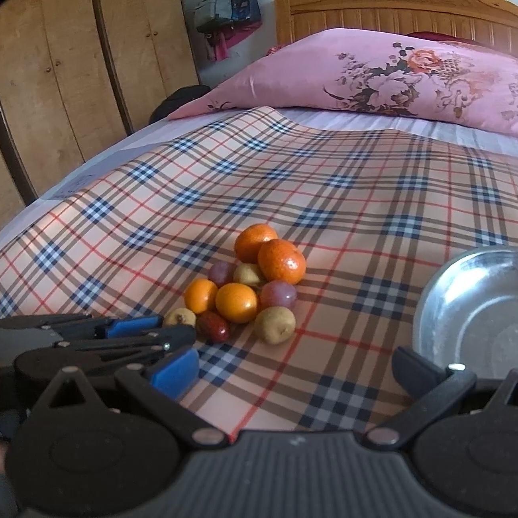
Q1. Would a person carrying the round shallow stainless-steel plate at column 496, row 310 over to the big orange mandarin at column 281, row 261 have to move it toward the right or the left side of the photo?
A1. Left

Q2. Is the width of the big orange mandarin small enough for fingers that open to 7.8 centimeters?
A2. Yep

